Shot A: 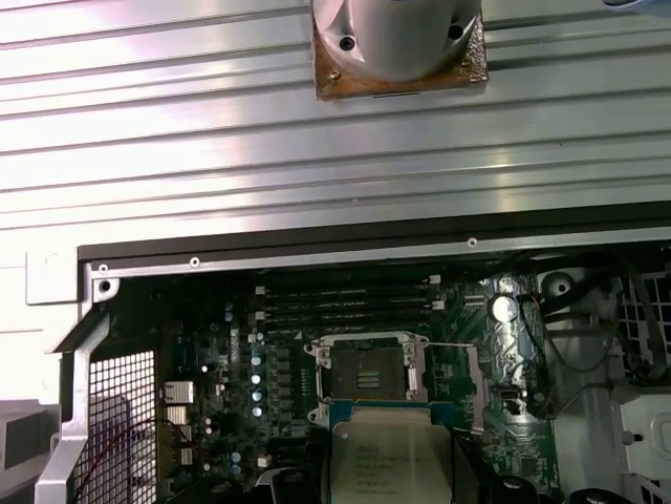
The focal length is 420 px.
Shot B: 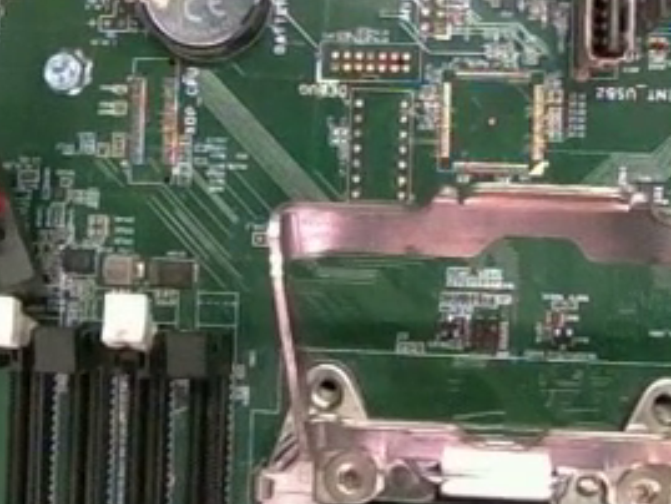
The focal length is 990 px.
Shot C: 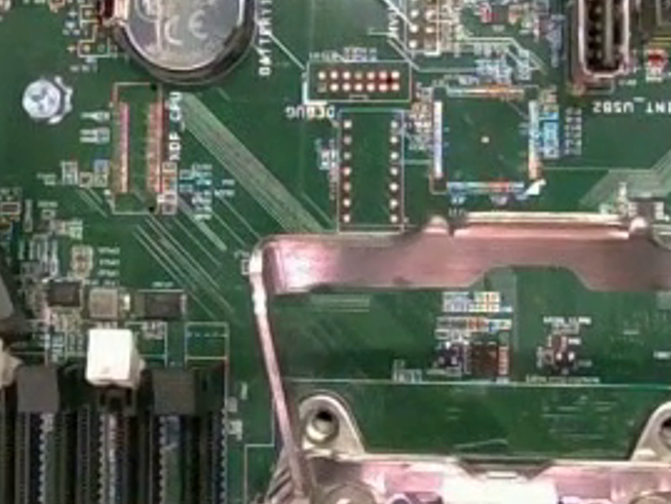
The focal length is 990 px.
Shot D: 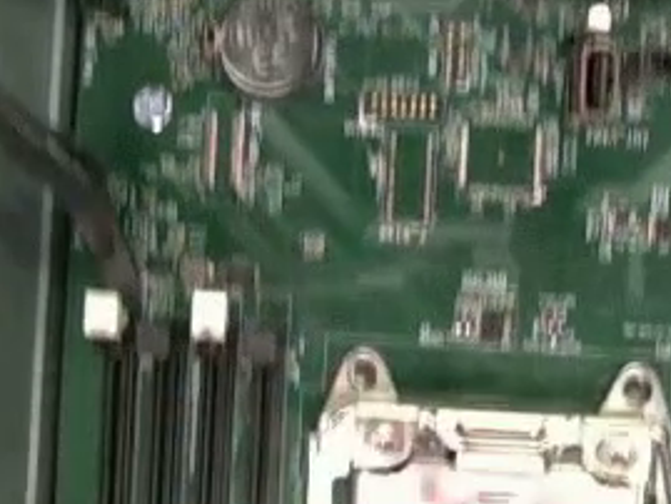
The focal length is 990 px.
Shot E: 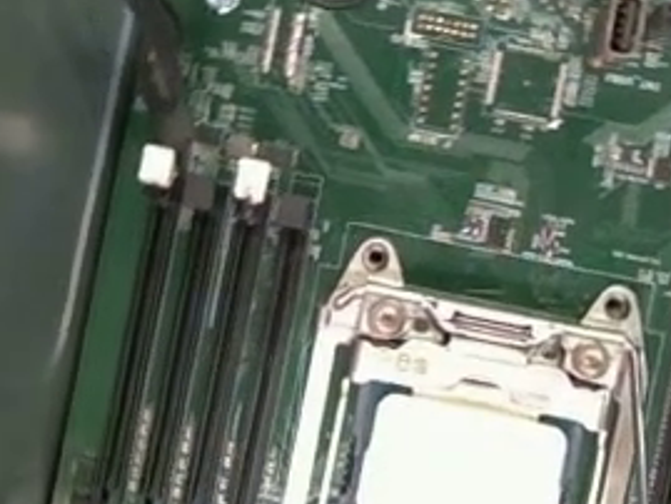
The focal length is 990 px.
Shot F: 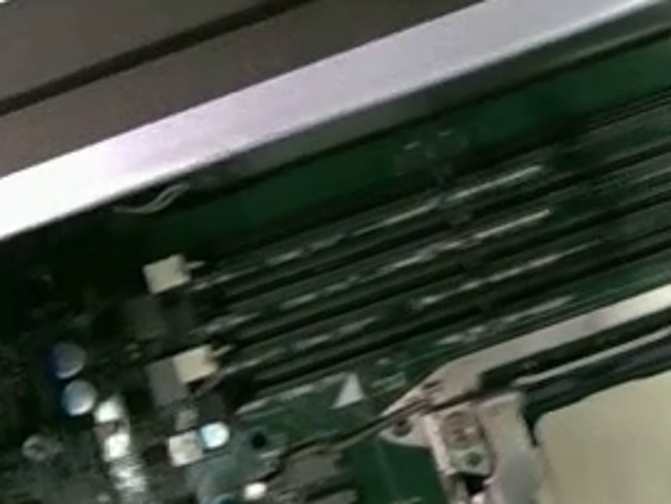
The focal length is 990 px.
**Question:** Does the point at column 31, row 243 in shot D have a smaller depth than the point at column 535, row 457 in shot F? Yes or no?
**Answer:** yes

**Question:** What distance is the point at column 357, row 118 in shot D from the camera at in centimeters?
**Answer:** 20.0 centimeters

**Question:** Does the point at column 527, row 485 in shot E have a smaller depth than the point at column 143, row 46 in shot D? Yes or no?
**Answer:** no

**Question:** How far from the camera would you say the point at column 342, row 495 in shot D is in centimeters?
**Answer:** 20.1 centimeters

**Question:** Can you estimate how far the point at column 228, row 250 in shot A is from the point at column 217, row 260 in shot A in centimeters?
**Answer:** 0.7 centimeters

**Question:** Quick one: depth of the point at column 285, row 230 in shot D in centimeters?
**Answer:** 20.3 centimeters

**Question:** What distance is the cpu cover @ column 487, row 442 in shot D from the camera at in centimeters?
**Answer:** 20.2 centimeters

